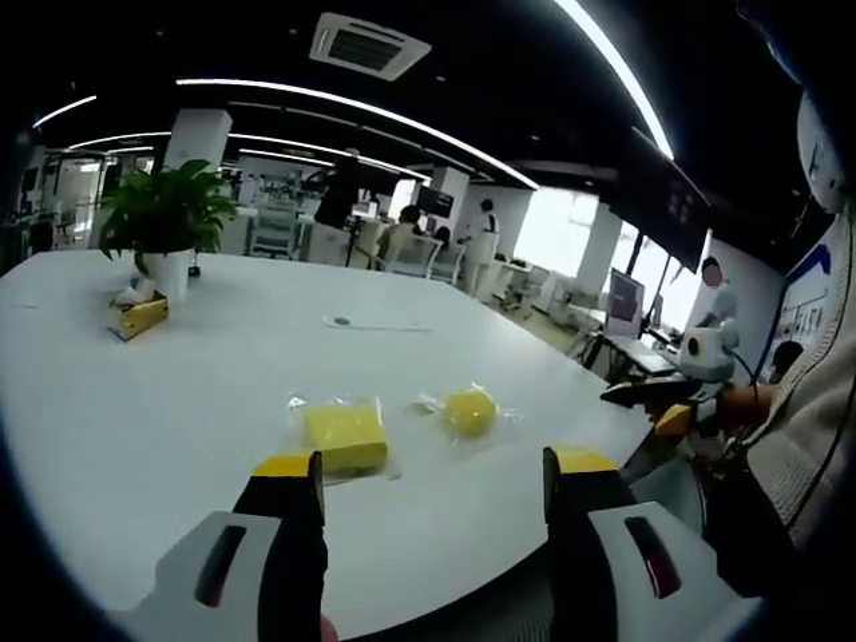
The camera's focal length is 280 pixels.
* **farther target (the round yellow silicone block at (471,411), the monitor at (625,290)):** The monitor.
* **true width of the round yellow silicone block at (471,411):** 0.08 metres.
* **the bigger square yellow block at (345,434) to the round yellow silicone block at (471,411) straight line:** 0.19 metres.
